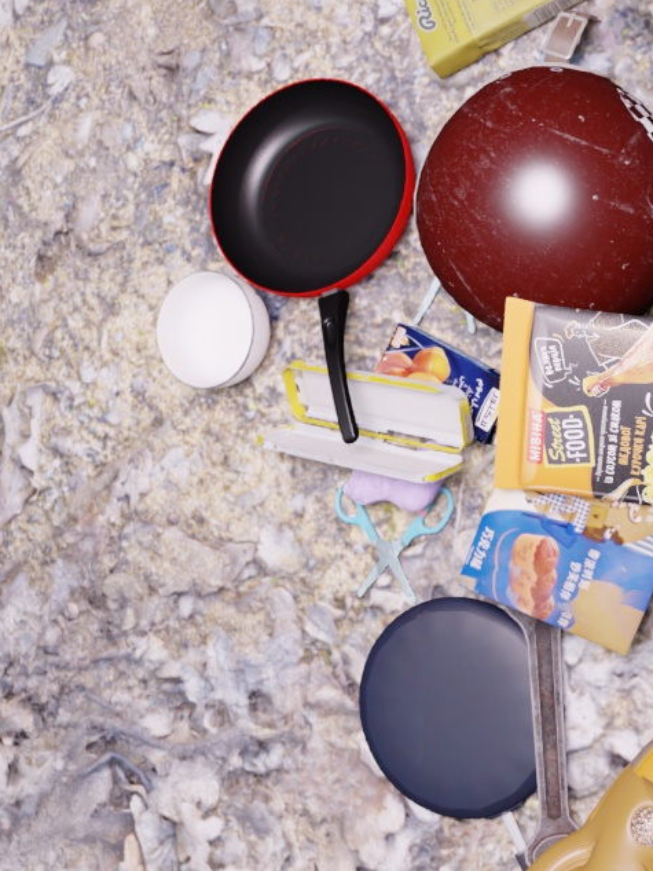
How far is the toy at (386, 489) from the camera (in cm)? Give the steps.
Opposite edges: (344, 485), (435, 499)
Real span: about 8.5 cm
Span in the image = sqrt((435 - 344)^2 + (499 - 485)^2) = 92 px
Focal length: about 1260 px
Depth = focal length * real span / span in the image = 1260 * 8.5 / 92 = 116.4 cm
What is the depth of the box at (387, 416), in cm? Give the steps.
Opposite edges: (286, 396), (472, 436)
Real span: about 17.2 cm
Span in the image = sqrt((472 - 286)^2 + (436 - 396)^2) = 190 px
Depth = focal length * real span / span in the image = 1260 * 17.2 / 190 = 114.1 cm
